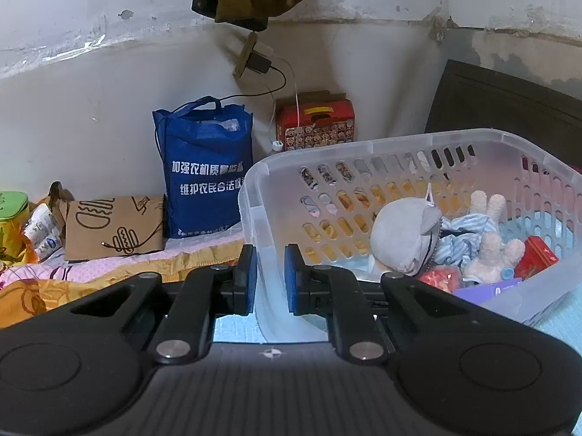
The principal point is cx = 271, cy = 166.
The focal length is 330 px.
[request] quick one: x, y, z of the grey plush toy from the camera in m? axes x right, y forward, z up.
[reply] 0.104, 0.235, -0.043
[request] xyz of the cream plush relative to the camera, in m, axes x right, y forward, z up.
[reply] 0.184, 0.227, -0.062
